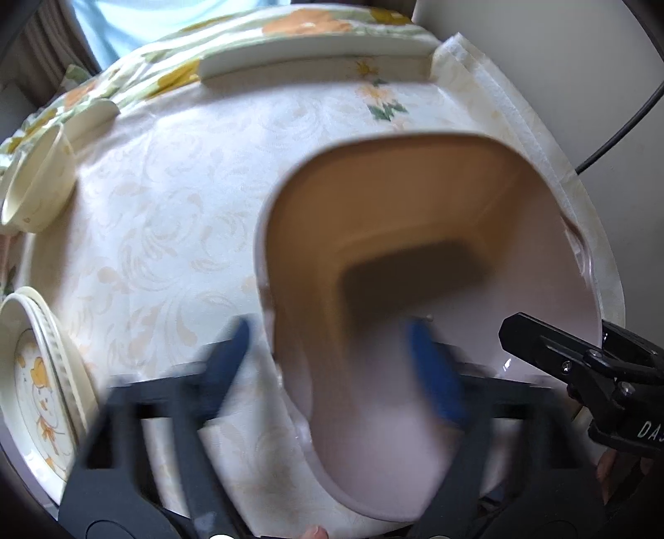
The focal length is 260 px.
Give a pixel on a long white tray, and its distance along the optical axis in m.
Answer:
[316, 62], 0.215 m

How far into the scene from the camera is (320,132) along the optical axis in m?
0.185

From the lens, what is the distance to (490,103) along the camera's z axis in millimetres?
179

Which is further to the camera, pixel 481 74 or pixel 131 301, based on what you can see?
pixel 481 74

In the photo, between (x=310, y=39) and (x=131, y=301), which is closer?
(x=131, y=301)

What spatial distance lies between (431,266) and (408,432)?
0.106 meters

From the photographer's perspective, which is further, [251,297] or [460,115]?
[460,115]

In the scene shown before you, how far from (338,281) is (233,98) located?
196 mm

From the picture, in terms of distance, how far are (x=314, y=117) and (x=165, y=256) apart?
158 millimetres

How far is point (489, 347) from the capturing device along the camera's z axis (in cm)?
13.7

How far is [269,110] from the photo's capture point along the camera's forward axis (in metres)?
0.191

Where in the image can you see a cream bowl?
(35, 187)

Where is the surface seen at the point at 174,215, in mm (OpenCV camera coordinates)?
(-111, -29, 152)

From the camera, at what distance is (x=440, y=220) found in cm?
16.1

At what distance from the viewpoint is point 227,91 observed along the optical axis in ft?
0.643

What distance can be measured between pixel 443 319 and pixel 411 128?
159mm

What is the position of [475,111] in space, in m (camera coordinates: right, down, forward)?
(0.144, -0.147, 0.197)

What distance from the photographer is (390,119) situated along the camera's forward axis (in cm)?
19.8

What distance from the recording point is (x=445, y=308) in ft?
0.485
